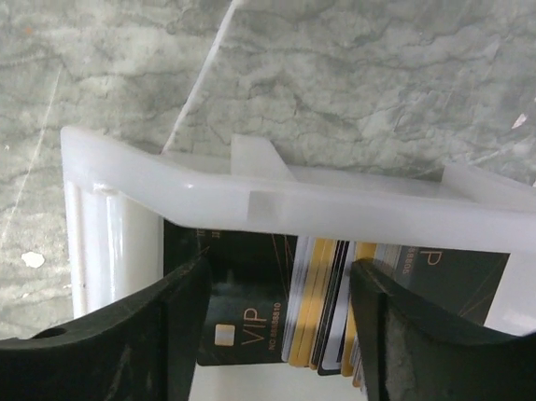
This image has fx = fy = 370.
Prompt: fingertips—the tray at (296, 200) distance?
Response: 7.8 cm

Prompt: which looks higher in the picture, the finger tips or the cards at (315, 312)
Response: the finger tips

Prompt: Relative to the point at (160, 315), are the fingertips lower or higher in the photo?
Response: higher

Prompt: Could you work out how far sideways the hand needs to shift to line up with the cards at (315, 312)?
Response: right: 1.2 cm

